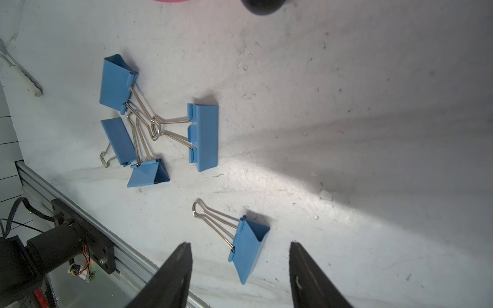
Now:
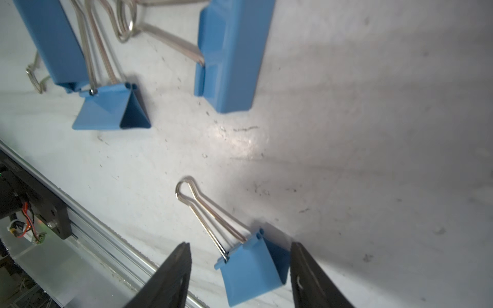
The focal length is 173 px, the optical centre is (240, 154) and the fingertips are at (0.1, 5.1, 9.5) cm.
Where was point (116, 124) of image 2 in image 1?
[151, 181]
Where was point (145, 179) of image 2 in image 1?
[168, 213]
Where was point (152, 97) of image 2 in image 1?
[170, 164]
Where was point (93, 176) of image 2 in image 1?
[135, 217]
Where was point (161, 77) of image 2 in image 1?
[173, 153]
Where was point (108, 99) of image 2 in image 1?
[146, 167]
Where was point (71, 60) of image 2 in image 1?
[128, 148]
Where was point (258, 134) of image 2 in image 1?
[224, 177]
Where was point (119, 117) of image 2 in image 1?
[153, 177]
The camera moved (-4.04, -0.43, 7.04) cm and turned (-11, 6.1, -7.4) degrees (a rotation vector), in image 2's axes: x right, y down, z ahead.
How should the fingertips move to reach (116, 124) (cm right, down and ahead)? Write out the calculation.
Same point in image 1: (151, 181)
Lens distortion: small, but non-square pixels can throw off triangulation
Depth ≈ 9.5 cm
Right of the camera = (x - centre x) × depth / focal length = (116 - 240) × 9.5 / 173 = -6.8 cm
Down from the camera = (y - centre y) × depth / focal length = (124 - 154) × 9.5 / 173 = -1.6 cm
Offset = (right, down, depth) - fingertips = (-6.8, -1.6, 9.5) - (0.1, 5.1, 9.5) = (-6.9, -6.7, 0.0) cm
Would closing now pinch that exact spot? no
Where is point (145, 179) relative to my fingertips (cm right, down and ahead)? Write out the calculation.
Same point in image 1: (168, 213)
Lens distortion: small, but non-square pixels can throw off triangulation
Depth ≈ 13.0 cm
Right of the camera = (x - centre x) × depth / focal length = (145 - 240) × 13.0 / 173 = -7.1 cm
Down from the camera = (y - centre y) × depth / focal length = (179 - 154) × 13.0 / 173 = 1.9 cm
Offset = (right, down, depth) - fingertips = (-7.1, 1.9, 13.0) - (0.1, 5.1, 9.5) = (-7.2, -3.2, 3.5) cm
Would closing now pinch that exact spot? no
